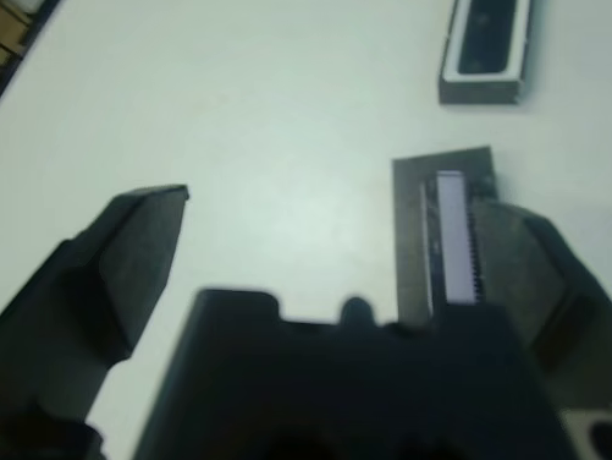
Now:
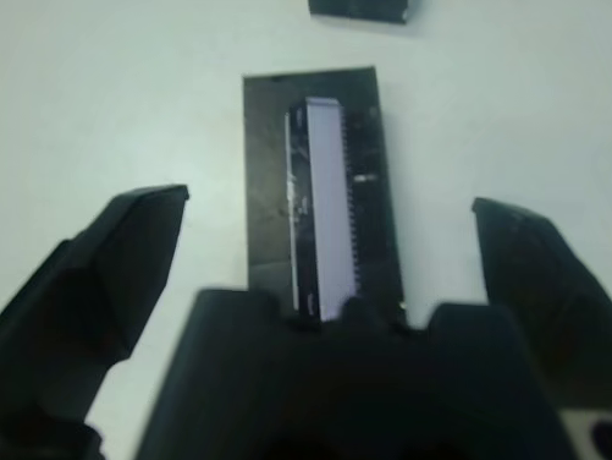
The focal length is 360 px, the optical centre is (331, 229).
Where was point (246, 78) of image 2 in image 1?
[394, 160]
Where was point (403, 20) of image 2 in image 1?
[516, 102]
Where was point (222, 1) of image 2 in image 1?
[375, 103]
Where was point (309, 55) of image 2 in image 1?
[439, 136]
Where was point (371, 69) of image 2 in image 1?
[487, 147]
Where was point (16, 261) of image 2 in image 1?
[244, 280]
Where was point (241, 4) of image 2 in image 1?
[388, 103]
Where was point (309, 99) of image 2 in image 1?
[439, 172]
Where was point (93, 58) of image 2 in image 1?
[290, 148]
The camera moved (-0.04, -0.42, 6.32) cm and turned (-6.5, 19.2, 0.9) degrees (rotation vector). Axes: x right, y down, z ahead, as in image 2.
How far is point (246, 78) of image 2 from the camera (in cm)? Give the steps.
In image 1: (394, 160)
Lens distortion: small
Corrected for the turn = (394, 160) rotated by (6.5, -19.2, -0.9) degrees = (271, 116)
Shift in y = 116 - 78 = 38 px
Pixels from centre = 116 - 229 = -113 px
Depth = (focal length * move down - pixels from centre * move ahead) / shift = (360 * (-0.42) - (-113) * 6.32) / 38 = (-151.2 - (-714.16)) / 38 = 562.96 / 38 = 14.8 cm
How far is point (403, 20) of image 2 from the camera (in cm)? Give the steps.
In image 1: (516, 102)
Lens distortion: small
Corrected for the turn = (516, 102) rotated by (6.5, -19.2, -0.9) degrees = (384, 68)
Shift in y = 68 - 20 = 48 px
Pixels from centre = 68 - 229 = -161 px
Depth = (focal length * move down - pixels from centre * move ahead) / shift = (360 * (-0.42) - (-161) * 6.32) / 48 = (-151.2 - (-1017.52)) / 48 = 866.32 / 48 = 18.0 cm
